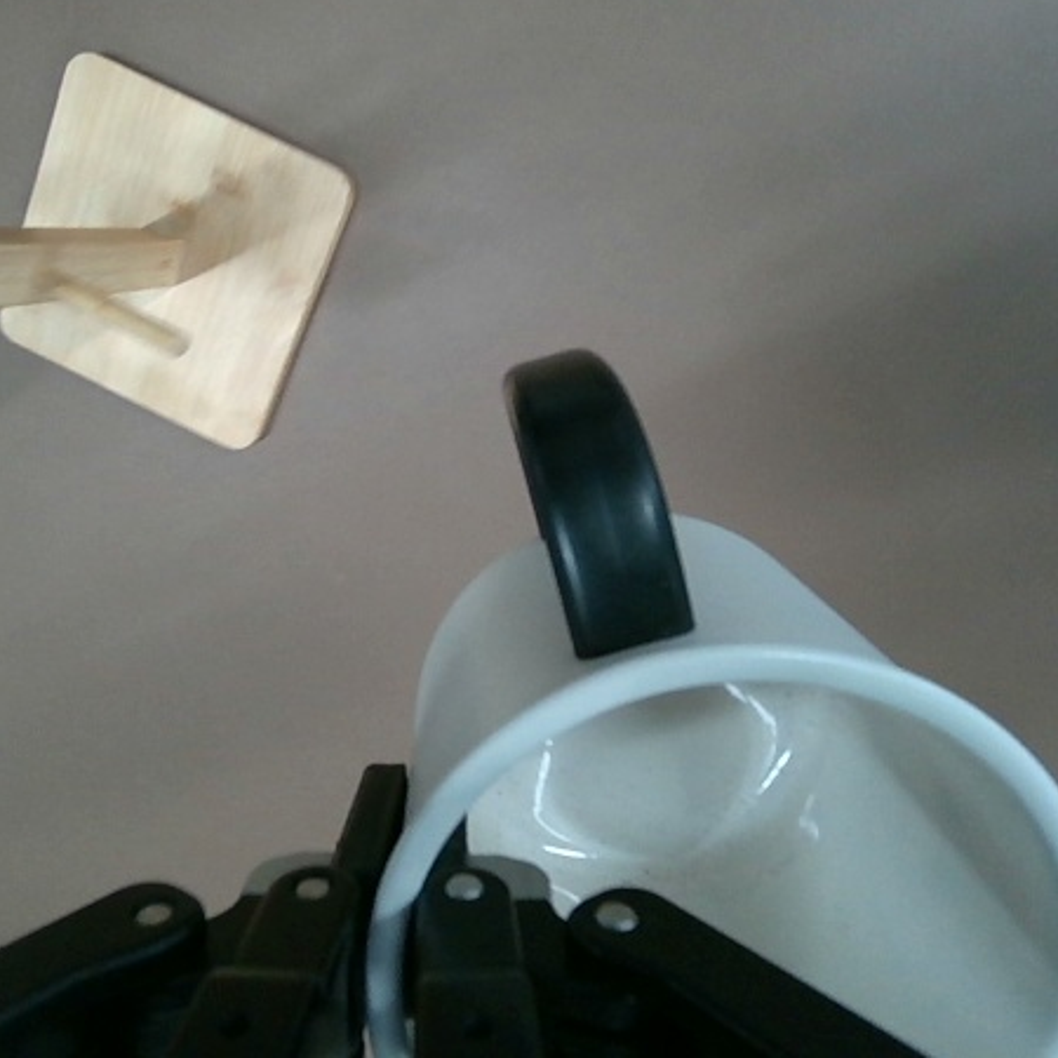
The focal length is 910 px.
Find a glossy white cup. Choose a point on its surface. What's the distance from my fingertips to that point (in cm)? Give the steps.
Where the fingertips would meet: pixel (411, 848), depth ≈ 16.4 cm
Glossy white cup: pixel (751, 769), depth ≈ 19.3 cm
Ahead = object depth - fingertip depth = 19.3 - 16.4 = 2.9 cm
Right of the fingertips ≈ 7.1 cm
Down from the fingertips ≈ -0.5 cm
Total distance = √(ahead² + right² + down²) = √(2.9² + 7.1² + (-0.5)²) = 7.7 cm
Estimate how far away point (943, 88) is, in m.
0.413
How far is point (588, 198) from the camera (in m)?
0.450
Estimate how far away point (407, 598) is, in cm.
52.7
